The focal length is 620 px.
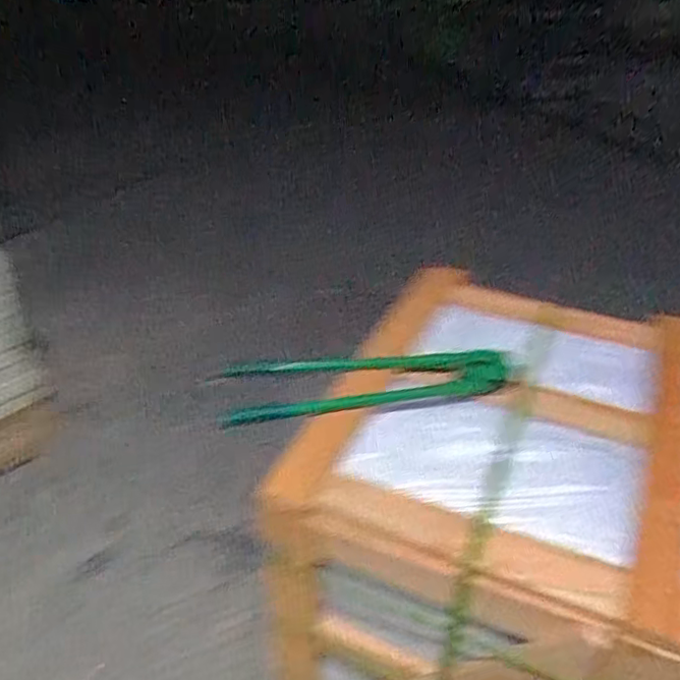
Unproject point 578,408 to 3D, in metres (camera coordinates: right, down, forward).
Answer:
(0.432, 0.124, 1.119)

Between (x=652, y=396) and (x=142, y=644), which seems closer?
(x=652, y=396)

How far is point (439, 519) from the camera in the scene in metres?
0.907

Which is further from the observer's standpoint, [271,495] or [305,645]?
[305,645]

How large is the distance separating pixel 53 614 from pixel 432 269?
4.466ft

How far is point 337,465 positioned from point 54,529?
4.076 ft

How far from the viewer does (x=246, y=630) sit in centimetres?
149.9

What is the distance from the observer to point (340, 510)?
0.913m

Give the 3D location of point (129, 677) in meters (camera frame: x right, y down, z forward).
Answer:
(-0.482, 0.773, 1.418)

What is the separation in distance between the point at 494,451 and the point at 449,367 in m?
0.204

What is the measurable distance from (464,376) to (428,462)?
230 millimetres

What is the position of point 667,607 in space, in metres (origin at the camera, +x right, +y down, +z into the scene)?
(0.423, 0.346, 0.800)

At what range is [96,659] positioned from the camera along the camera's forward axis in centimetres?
142.6

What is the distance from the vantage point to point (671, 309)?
4.362 ft

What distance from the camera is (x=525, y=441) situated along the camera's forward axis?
103.1 centimetres

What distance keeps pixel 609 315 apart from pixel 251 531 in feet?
2.990

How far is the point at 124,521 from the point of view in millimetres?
1789

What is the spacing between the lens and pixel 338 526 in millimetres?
900

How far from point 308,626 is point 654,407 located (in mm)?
732

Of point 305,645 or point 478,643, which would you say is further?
point 305,645

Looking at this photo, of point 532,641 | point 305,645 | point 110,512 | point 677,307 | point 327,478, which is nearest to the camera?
point 532,641

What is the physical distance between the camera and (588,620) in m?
0.796

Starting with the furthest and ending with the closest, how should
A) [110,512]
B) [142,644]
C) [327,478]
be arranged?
[110,512], [142,644], [327,478]
